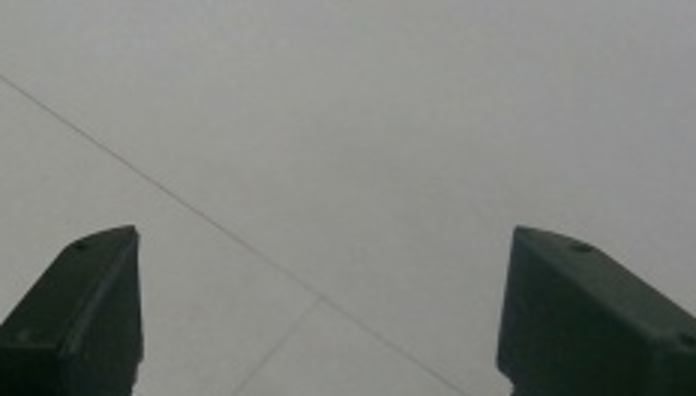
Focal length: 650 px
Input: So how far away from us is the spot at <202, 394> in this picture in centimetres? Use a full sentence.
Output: The spot at <202, 394> sits 16.5 cm from the camera.
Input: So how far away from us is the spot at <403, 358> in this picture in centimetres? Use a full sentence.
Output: The spot at <403, 358> sits 17.3 cm from the camera.
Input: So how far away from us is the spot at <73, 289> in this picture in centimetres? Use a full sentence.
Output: The spot at <73, 289> sits 7.6 cm from the camera.
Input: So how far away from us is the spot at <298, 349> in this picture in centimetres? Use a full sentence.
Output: The spot at <298, 349> sits 17.3 cm from the camera.
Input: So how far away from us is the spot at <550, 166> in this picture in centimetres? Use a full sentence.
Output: The spot at <550, 166> sits 21.4 cm from the camera.
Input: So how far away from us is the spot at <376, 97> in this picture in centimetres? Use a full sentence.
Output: The spot at <376, 97> sits 23.3 cm from the camera.
